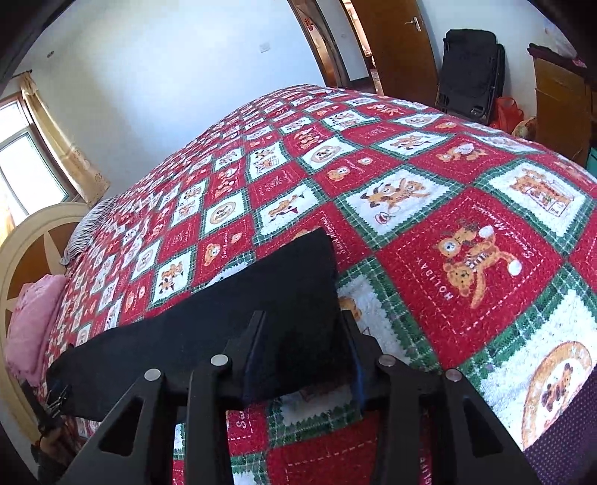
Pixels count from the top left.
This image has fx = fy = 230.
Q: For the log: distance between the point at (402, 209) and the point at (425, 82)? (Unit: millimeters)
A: 2368mm
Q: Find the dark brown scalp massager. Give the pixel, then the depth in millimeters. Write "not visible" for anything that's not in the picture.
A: not visible
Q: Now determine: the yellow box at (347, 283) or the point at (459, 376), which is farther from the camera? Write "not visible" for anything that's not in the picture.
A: not visible
